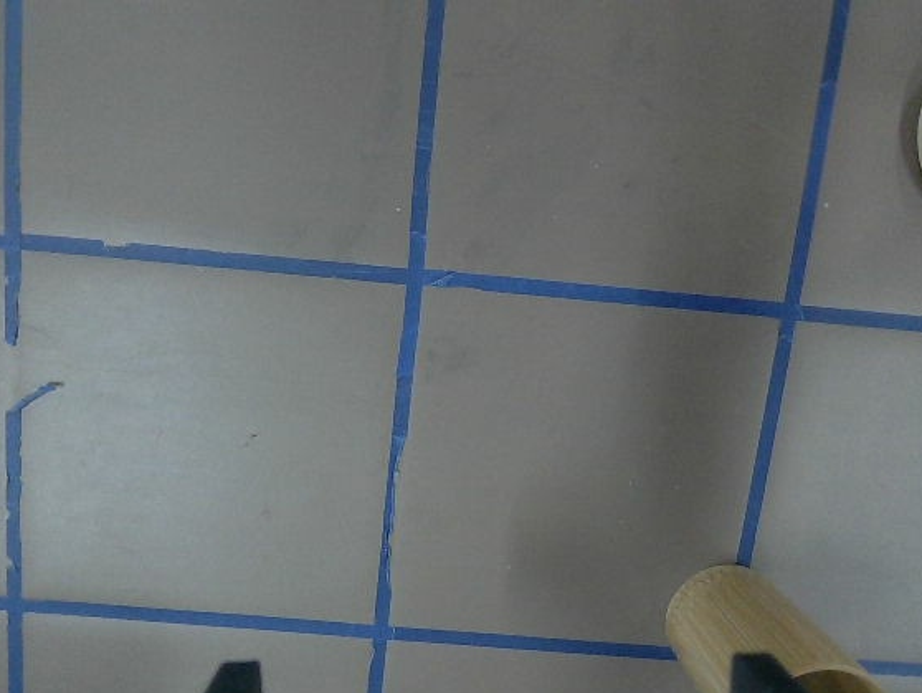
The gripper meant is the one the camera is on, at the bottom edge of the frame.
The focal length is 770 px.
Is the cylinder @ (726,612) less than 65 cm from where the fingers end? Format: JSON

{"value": true}

